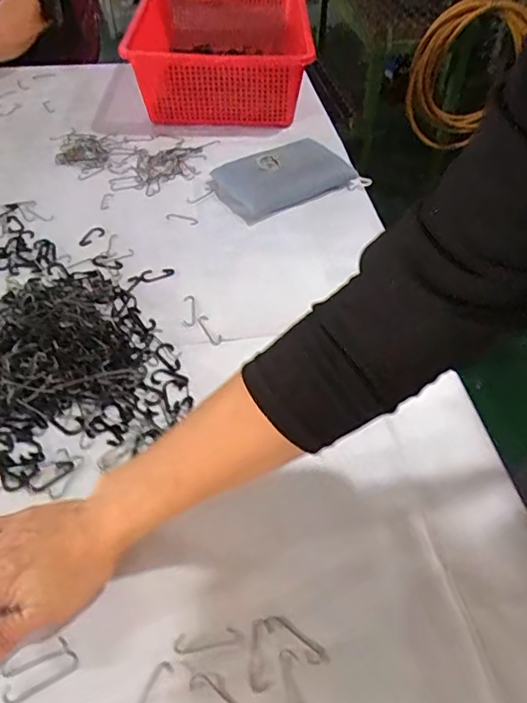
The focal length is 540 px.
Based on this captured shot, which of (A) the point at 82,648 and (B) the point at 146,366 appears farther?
(B) the point at 146,366

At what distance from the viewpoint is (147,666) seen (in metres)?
0.353

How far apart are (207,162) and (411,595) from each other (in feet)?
1.943

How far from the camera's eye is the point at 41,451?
452 millimetres

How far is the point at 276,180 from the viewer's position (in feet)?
2.196

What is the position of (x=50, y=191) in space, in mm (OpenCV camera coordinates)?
(-271, -204, 686)

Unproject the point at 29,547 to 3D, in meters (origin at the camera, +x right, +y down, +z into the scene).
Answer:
(-0.156, 0.130, 0.368)

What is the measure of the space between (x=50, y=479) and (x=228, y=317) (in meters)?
0.221

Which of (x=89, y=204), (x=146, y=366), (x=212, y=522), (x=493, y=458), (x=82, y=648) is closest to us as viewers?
(x=82, y=648)

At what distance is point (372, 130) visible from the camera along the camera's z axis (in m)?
1.603

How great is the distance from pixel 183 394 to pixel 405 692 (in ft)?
0.920

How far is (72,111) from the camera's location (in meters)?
0.827

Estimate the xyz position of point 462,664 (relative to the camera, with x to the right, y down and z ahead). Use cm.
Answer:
(13.1, 20.5, 35.7)

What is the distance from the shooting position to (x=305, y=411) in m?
0.346

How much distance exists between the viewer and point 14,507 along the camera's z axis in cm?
41.7

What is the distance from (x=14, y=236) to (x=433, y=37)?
4.084 ft

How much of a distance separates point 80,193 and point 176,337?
0.281 metres

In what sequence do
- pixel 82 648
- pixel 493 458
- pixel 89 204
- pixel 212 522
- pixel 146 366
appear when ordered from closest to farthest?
1. pixel 82 648
2. pixel 212 522
3. pixel 493 458
4. pixel 146 366
5. pixel 89 204

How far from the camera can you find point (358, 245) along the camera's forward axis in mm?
644

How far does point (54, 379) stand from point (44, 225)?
26.1 cm

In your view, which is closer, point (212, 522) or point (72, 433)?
point (212, 522)

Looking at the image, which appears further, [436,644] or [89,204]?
[89,204]

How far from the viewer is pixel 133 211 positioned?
670 millimetres
